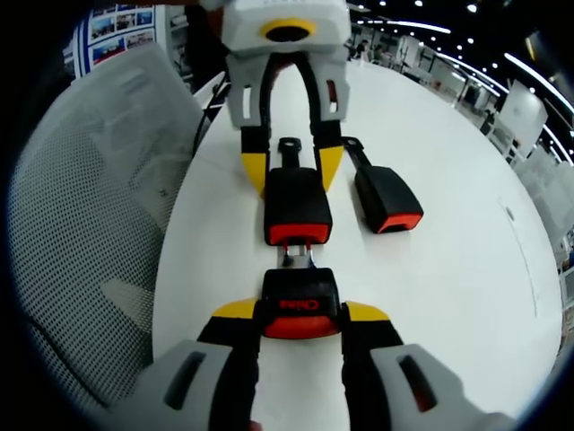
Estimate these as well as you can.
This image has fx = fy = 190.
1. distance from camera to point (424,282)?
0.138m.
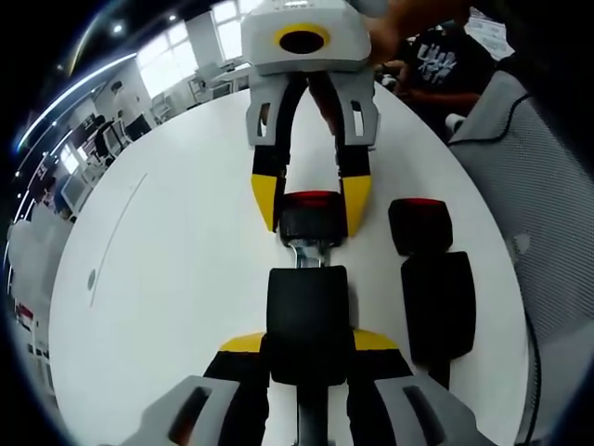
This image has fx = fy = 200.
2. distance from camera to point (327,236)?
0.147m.
